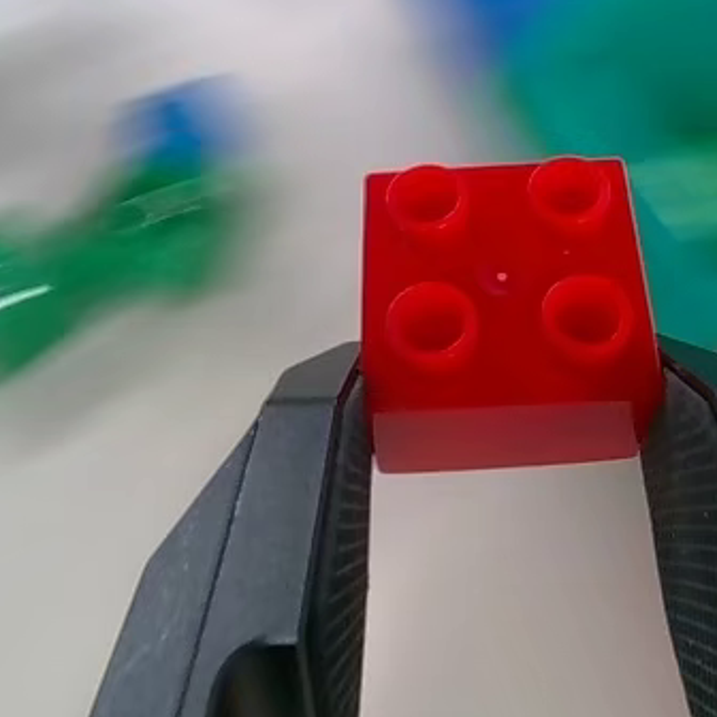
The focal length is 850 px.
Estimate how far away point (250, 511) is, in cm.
6.6
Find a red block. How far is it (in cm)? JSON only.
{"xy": [504, 344], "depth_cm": 8.9}
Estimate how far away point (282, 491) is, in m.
0.068
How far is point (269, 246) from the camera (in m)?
0.238
